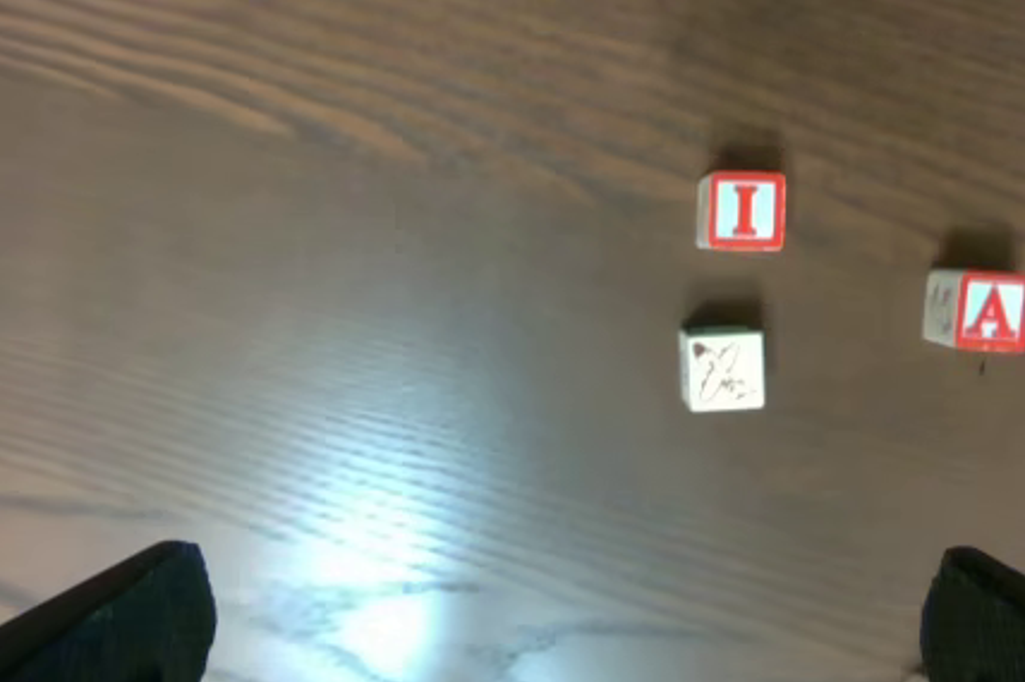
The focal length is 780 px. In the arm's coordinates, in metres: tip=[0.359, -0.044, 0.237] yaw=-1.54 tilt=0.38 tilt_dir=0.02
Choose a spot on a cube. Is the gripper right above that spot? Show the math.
Cube: pixel (978, 307)
Where the gripper would land: (558, 344)
Offset right in the image ≈ 0.167 m
Offset up in the image ≈ 0.020 m
Image right, in the arm's axes = (cos(yaw), sin(yaw)) = (cos(-1.54), sin(-1.54)) = (0.031, -1.000)
Image up, in the arm's axes = (-sin(yaw), cos(yaw)) = (1.000, 0.031)
Move = offset right × image right + offset up × image up = 0.167 × (0.031, -1.000) + 0.020 × (1.000, 0.031) = (0.025, -0.166) m
Target = tip + move = (0.359, -0.044) + (0.025, -0.166) = (0.384, -0.210) m
Length of the move = √(0.025² + (-0.166)²) = 0.168 m
Lined up (within 0.02 m)? 0.168 ≥ 0.02, so no
